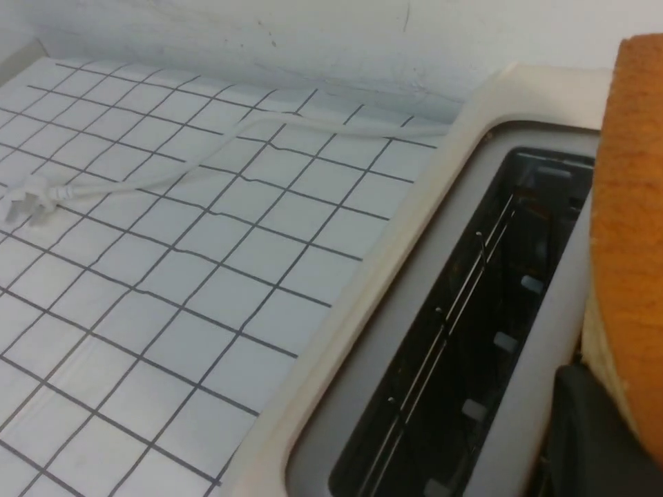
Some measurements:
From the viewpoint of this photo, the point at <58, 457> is 370 mm away.
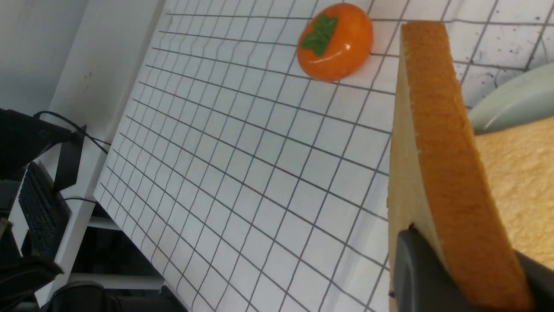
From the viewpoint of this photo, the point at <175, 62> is 790 mm away.
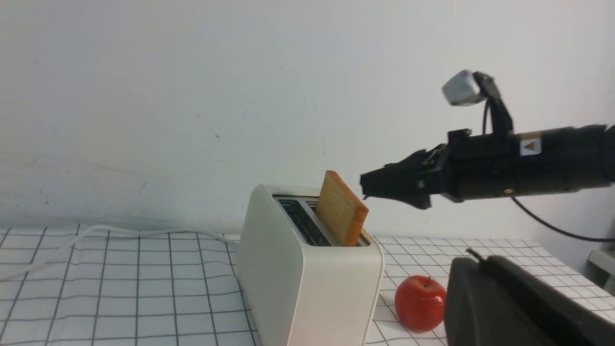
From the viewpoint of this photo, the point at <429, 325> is 647 mm away.
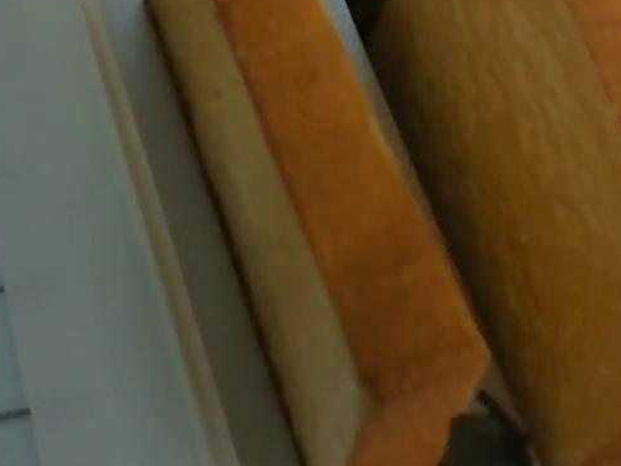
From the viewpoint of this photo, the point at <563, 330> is 197 mm away.
